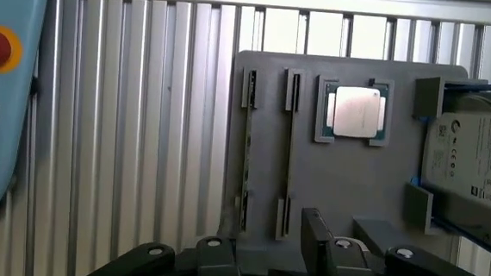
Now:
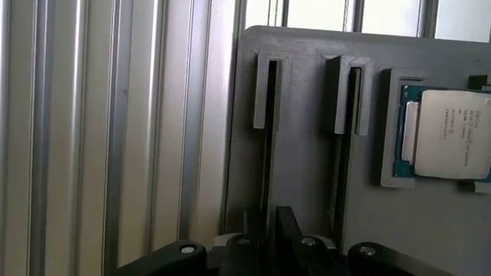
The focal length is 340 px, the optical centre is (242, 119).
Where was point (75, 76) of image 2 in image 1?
[141, 80]
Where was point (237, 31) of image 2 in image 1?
[234, 53]
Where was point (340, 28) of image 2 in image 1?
[293, 51]
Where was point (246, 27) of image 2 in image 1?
[239, 51]
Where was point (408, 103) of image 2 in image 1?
[329, 94]
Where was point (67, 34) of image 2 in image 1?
[137, 56]
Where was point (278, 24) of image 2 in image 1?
[258, 49]
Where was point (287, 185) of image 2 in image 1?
[263, 142]
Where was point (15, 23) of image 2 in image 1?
[107, 50]
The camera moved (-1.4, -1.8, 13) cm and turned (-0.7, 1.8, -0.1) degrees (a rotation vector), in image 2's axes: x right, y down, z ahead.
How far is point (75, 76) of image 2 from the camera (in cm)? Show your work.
In image 1: (141, 80)
Lens distortion: small
With the camera's turn undone = (141, 80) rotated by (0.7, -1.8, 0.1) degrees = (129, 75)
Disparity in x = 129 - 75 = 54 px
Pixels from centre = 129 - 242 = -113 px
Depth = (focal length · move right - pixels from centre · move ahead) / disparity = (340 · (-1.4) - (-113) · 13) / 54 = (-476 - (-1469)) / 54 = 993 / 54 = 18.4 cm
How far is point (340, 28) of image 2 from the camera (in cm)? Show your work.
In image 1: (293, 51)
Lens distortion: small
With the camera's turn undone = (293, 51) rotated by (0.7, -1.8, 0.1) degrees = (282, 47)
Disparity in x = 282 - 340 = -58 px
Pixels from centre = 282 - 242 = 40 px
Depth = (focal length · move right - pixels from centre · move ahead) / disparity = (340 · (-1.4) - 40 · 13) / (-58) = (-476 - 520) / (-58) = -996 / (-58) = 17.2 cm
